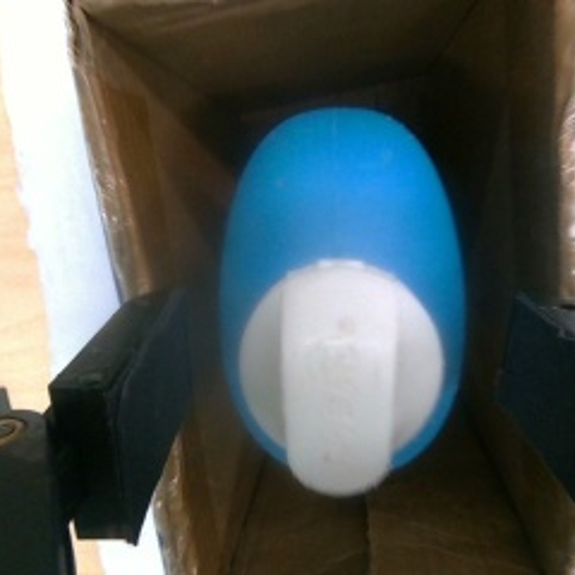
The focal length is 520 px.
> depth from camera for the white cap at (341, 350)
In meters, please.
0.075 m.
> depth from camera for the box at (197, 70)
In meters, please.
0.156 m.
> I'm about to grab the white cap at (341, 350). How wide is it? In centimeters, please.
3.2 cm.
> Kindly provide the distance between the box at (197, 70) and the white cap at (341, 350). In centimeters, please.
11.6 cm.
